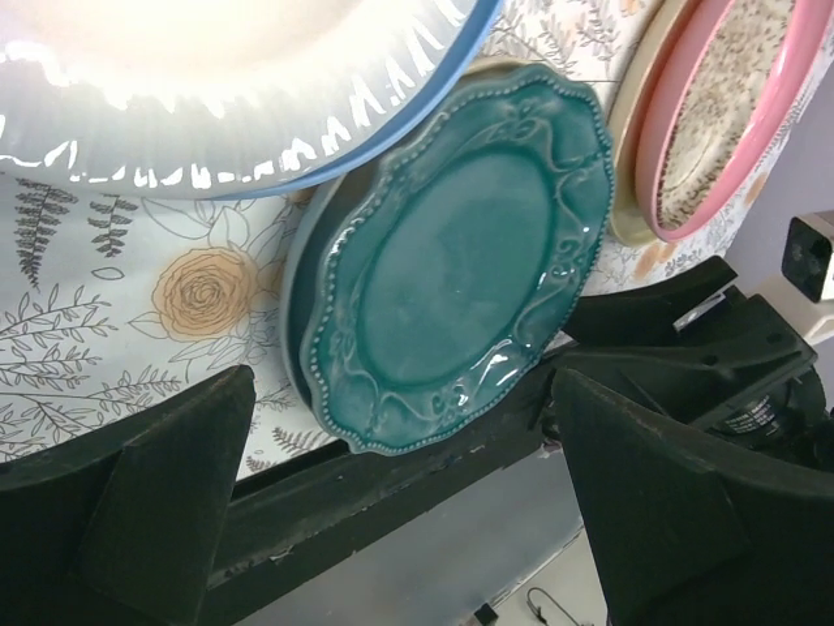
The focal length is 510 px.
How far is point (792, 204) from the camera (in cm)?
59.7
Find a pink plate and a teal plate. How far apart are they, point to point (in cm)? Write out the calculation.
Pink plate: pixel (673, 84), depth ~ 28.1 cm
Teal plate: pixel (450, 279), depth ~ 25.7 cm
Difference across the image ~ 16.8 cm
Depth difference = 28.1 - 25.7 = 2.4 cm
Straight-line distance = sqrt(difference across the image**2 + depth difference**2) = sqrt(16.8**2 + 2.4**2) = 17.0 cm
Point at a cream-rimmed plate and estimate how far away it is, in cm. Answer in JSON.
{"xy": [630, 227], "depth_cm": 36.1}
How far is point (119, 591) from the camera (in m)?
0.082
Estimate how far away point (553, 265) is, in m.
0.312
